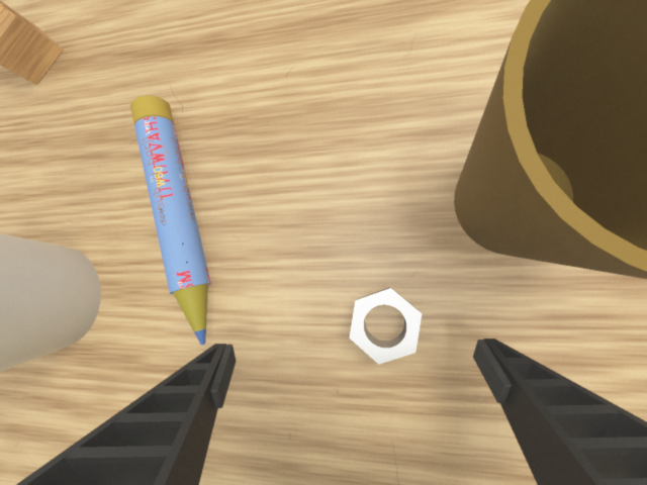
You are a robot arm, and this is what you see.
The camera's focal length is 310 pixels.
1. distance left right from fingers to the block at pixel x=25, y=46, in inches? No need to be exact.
7 left
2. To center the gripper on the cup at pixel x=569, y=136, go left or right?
right
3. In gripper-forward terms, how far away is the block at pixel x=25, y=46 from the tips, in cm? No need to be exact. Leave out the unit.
13
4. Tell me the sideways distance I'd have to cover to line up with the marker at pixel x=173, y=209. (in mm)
78 left
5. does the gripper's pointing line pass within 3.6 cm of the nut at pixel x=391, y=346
Yes.
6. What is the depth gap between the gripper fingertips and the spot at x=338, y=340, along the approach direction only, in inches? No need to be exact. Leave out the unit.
1
